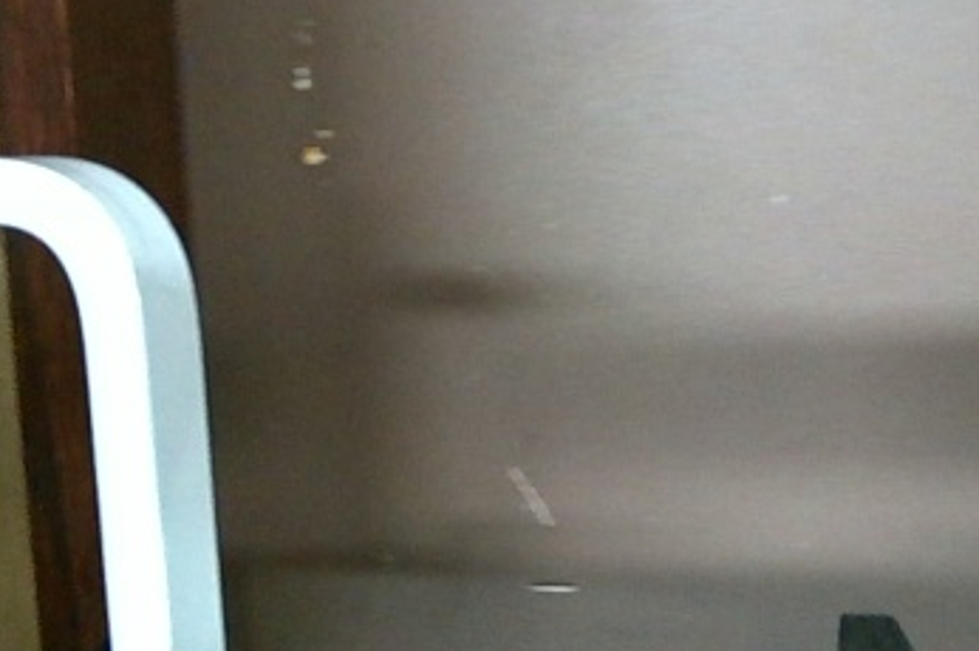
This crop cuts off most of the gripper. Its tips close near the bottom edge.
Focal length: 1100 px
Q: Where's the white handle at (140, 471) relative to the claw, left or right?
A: Left
